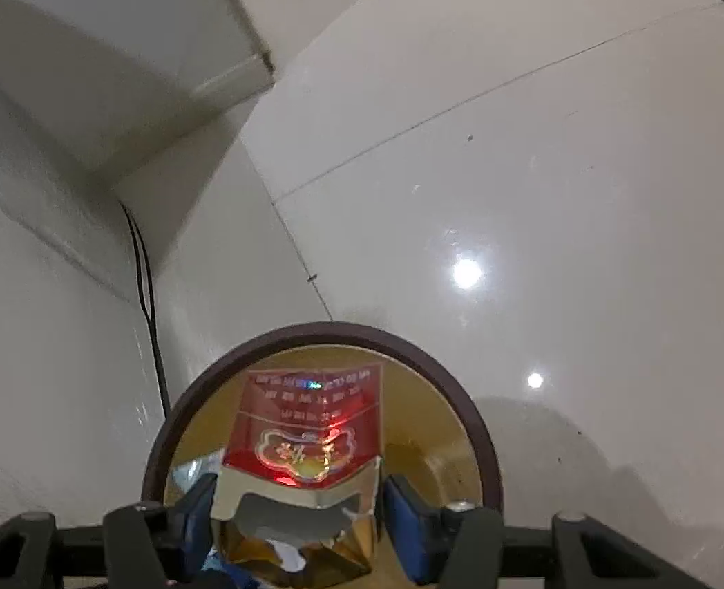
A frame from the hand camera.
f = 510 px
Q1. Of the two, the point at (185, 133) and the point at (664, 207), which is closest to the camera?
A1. the point at (664, 207)

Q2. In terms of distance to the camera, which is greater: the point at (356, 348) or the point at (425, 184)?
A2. the point at (425, 184)

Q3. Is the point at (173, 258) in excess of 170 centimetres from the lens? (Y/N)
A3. N

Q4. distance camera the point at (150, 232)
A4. about 84.3 centimetres

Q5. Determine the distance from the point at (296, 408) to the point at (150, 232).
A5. about 79.1 centimetres

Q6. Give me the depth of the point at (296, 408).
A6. about 14.6 centimetres

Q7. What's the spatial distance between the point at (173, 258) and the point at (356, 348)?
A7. about 54.6 centimetres

